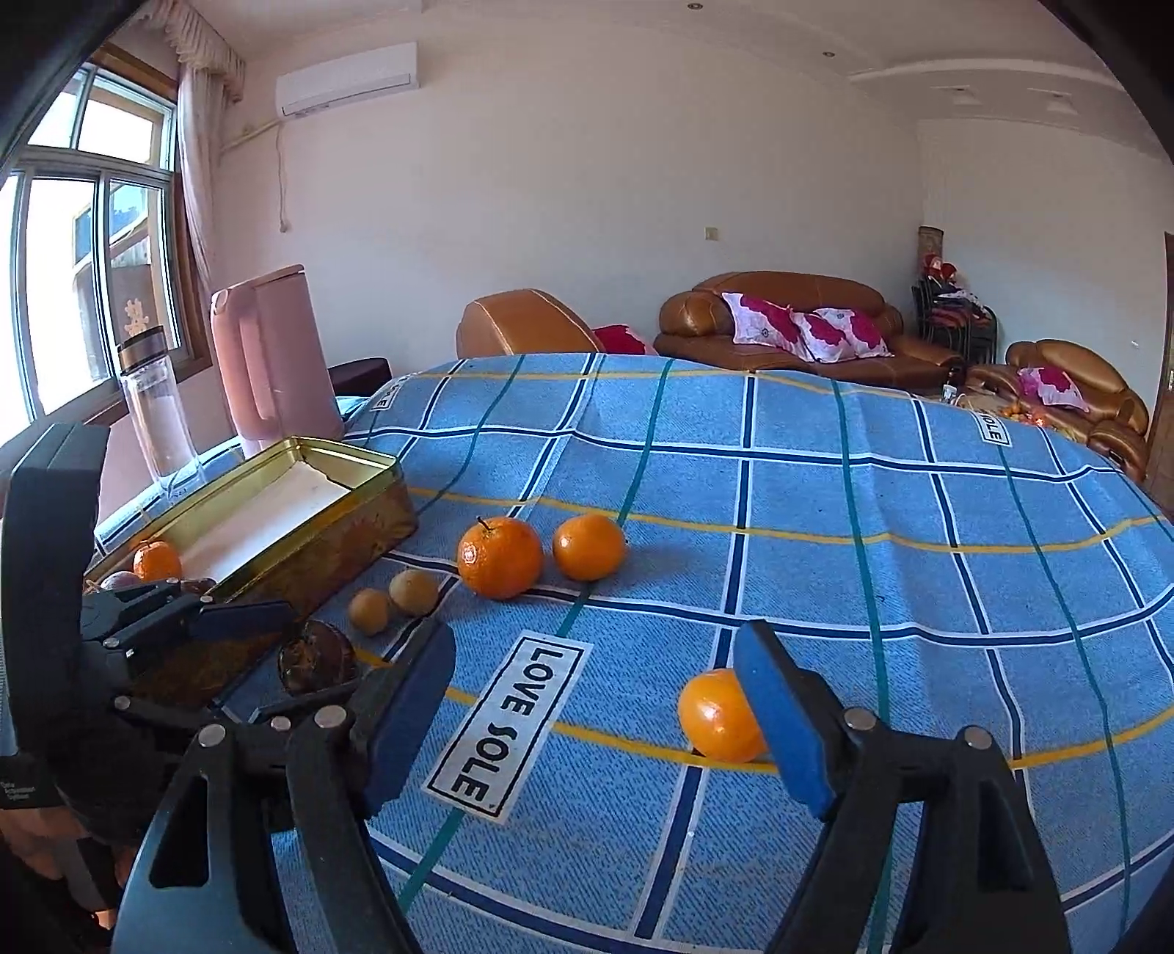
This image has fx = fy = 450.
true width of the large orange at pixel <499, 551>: 4.6cm.
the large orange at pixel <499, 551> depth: 22.7cm.
